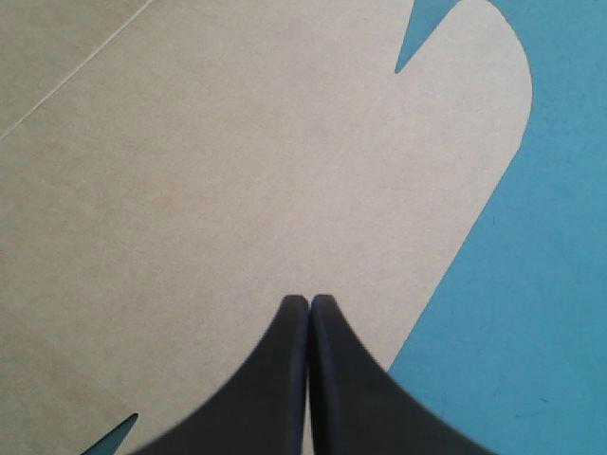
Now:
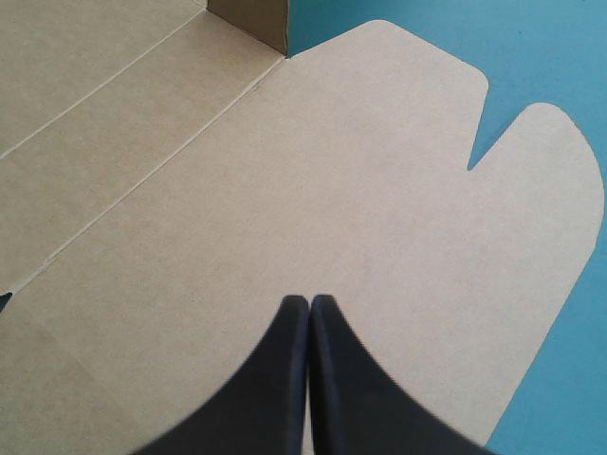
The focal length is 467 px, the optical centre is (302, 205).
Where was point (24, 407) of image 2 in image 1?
out of view
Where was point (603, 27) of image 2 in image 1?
out of view
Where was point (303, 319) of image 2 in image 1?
on the gripper
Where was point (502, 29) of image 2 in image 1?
out of view
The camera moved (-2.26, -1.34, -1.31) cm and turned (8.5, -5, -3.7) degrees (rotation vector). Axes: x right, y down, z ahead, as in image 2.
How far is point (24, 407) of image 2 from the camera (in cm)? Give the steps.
Same point in image 1: out of view, so can't triangulate
Depth by eye ≈ 26.7 cm
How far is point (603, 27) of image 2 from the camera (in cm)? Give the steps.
Same point in image 1: out of view, so can't triangulate
Depth by eye ≈ 44.4 cm
